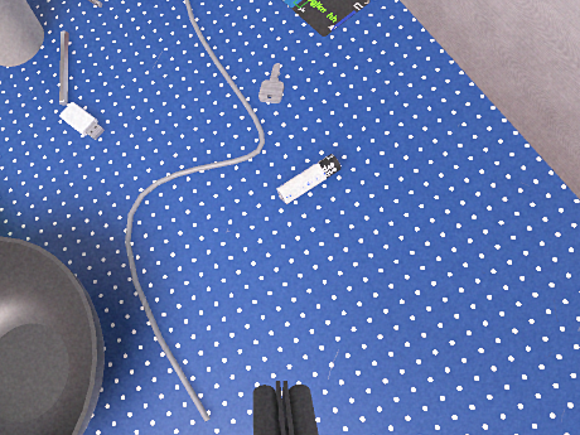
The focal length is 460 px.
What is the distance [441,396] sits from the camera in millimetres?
307

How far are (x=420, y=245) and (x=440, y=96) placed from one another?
12.4cm

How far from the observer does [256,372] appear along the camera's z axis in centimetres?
32.0

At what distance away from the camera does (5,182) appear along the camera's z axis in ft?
1.28

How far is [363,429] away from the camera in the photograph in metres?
0.30

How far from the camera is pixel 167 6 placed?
0.44 meters

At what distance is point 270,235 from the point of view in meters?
0.35

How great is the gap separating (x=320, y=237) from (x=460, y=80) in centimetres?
17.0

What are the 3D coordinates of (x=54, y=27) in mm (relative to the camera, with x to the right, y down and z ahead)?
(-232, -188, 442)

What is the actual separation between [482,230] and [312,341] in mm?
144

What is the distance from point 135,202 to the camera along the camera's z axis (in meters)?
0.37

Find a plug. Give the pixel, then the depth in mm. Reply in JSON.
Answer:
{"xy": [81, 121], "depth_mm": 394}

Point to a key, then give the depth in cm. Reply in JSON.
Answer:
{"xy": [271, 87], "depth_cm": 39.1}

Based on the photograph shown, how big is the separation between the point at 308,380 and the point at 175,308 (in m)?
0.11

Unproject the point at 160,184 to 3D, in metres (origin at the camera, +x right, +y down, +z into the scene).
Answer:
(-0.107, -0.027, 0.375)

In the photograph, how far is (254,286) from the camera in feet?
1.12

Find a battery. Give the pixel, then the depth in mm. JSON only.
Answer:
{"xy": [309, 178], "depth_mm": 350}
